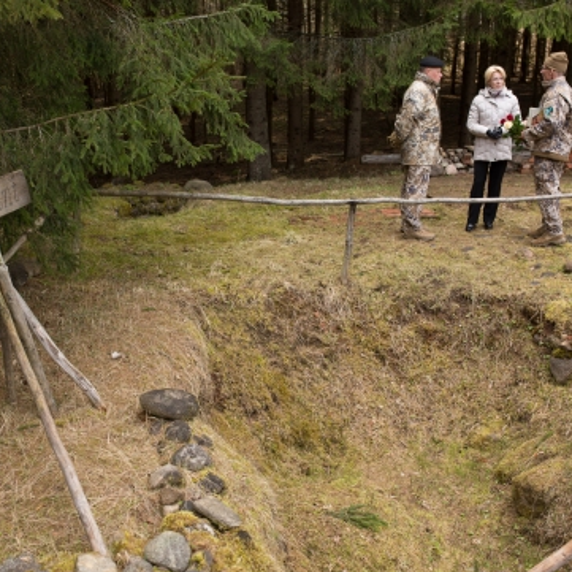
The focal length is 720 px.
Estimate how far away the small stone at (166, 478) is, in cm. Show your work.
Edges: (148, 478), (183, 474)
Real span ≈ 23.8 cm
Span in pixels = sqrt((183 - 148)^2 + (478 - 474)^2) = 35 px
Distance = focal length * real span / span in pixels = 720 * 23.8 / 35 = 489.6 cm
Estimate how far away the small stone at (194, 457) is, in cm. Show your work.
Edges: (170, 459), (212, 459)
Real span ≈ 29.1 cm
Span in pixels = 212 - 170 = 42 px
Distance = focal length * real span / span in pixels = 720 * 29.1 / 42 = 498.9 cm
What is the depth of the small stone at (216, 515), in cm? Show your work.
Edges: (197, 498), (239, 527)
Real span ≈ 32.0 cm
Span in pixels = sqrt((239 - 197)^2 + (527 - 498)^2) = 51 px
Distance = focal length * real span / span in pixels = 720 * 32.0 / 51 = 451.8 cm
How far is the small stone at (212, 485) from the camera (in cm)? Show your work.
Edges: (204, 475), (223, 494)
Real span ≈ 18.0 cm
Span in pixels = sqrt((223 - 204)^2 + (494 - 475)^2) = 27 px
Distance = focal length * real span / span in pixels = 720 * 18.0 / 27 = 480.0 cm
